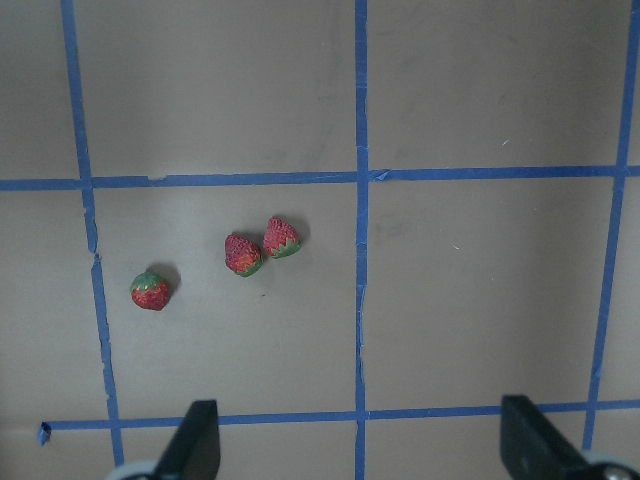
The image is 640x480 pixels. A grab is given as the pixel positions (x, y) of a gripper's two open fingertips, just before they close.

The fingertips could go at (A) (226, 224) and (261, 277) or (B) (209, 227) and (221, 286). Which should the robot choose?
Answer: A

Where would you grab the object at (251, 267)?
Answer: [[234, 283], [255, 224]]

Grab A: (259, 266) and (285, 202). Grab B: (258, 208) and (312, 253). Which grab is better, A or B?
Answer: B

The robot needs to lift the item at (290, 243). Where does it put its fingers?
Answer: [[249, 223], [313, 256]]

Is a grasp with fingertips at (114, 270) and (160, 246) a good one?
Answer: No

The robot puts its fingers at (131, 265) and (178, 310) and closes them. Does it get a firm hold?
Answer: Yes

